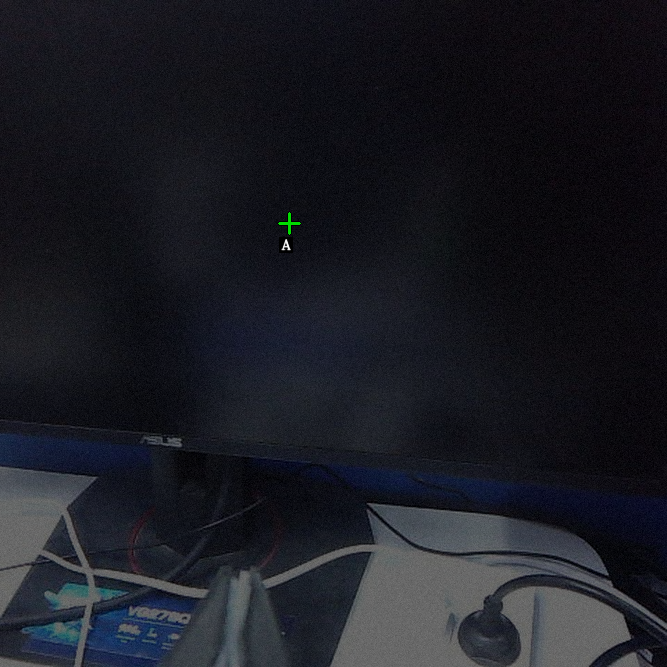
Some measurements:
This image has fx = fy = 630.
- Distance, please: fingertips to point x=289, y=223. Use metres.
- ~0.27 metres
